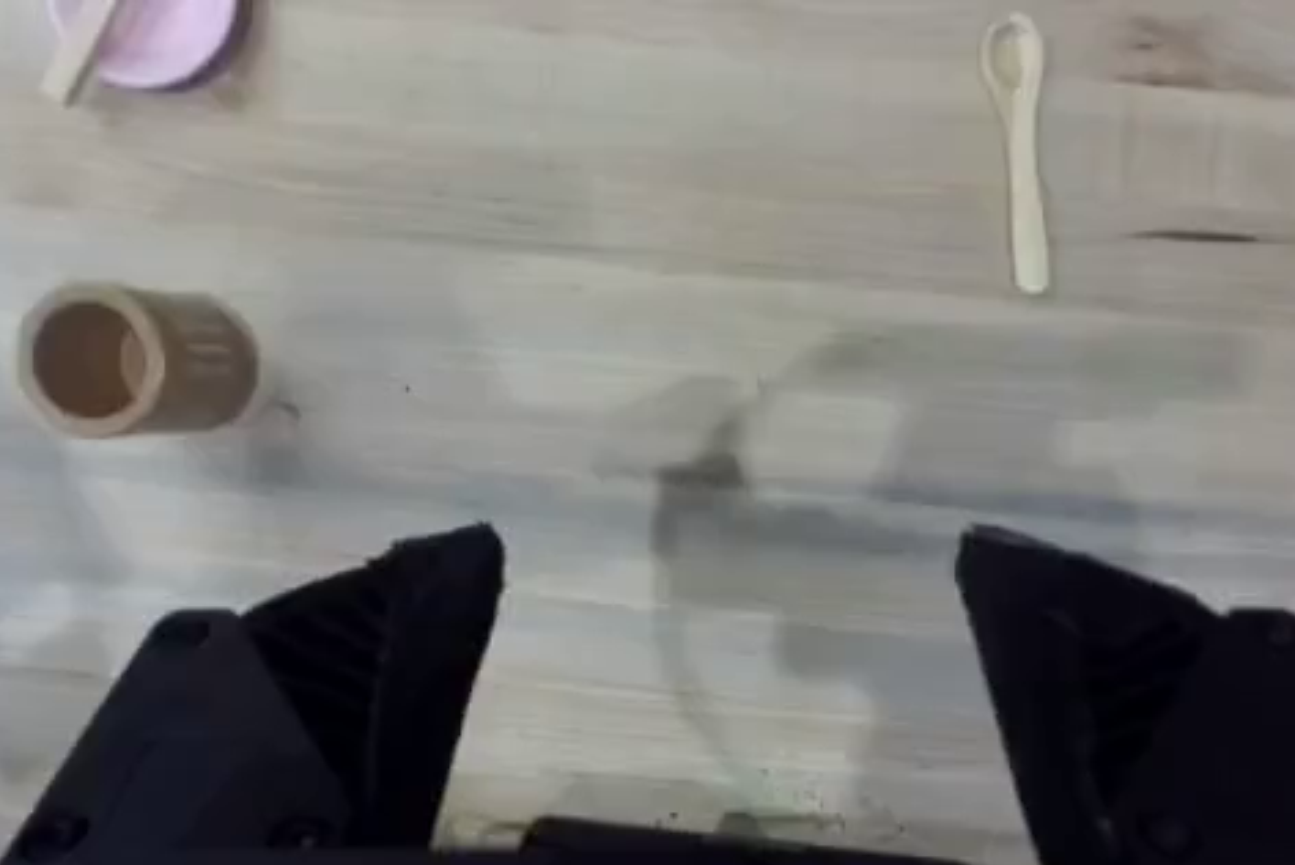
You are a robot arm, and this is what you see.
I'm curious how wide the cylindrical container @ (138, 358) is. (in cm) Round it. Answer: 5 centimeters
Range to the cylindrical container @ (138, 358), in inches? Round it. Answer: 16 inches
